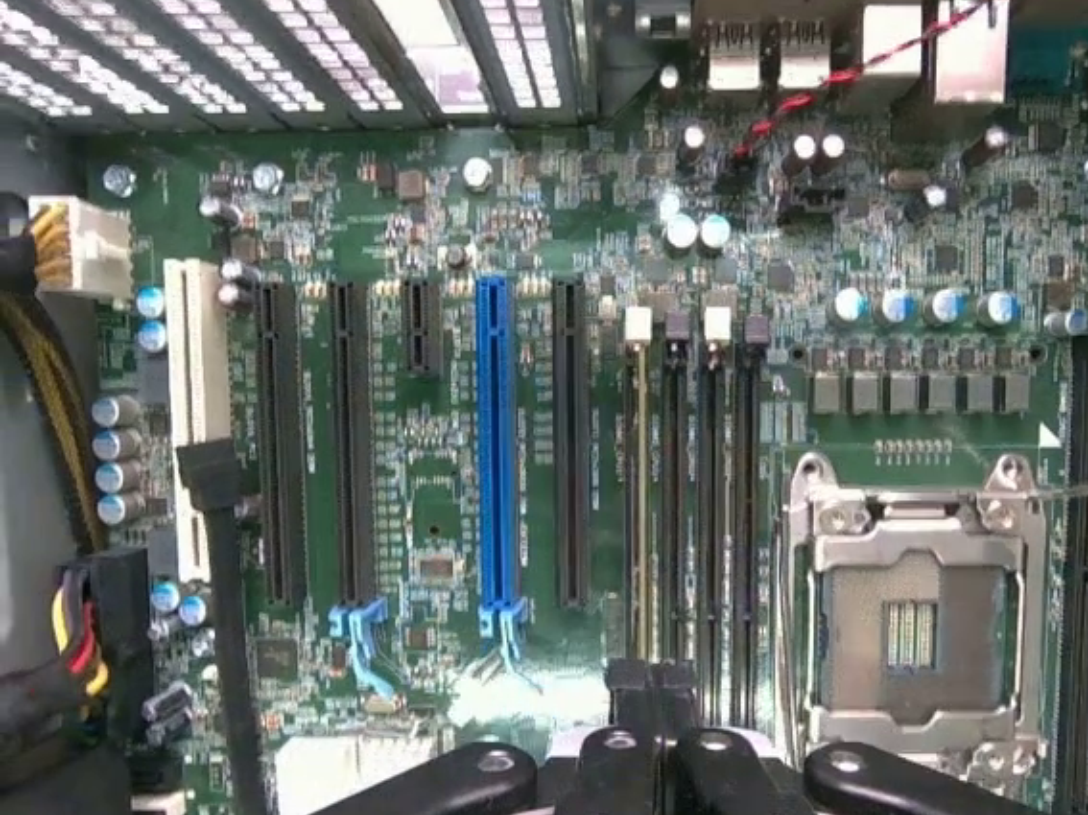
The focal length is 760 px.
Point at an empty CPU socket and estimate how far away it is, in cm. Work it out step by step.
Location: (912, 626)
Edges: (800, 616), (1043, 623)
Size in the image = sqrt((1043 - 800)**2 + (623 - 616)**2) = 243 px
Real size ~ 7.0 cm
Distance = focal length * real size / size in the image = 760 * 7.0 / 243 = 21.9 cm
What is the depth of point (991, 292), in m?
0.208
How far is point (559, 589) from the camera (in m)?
0.212
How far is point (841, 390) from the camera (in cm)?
20.9
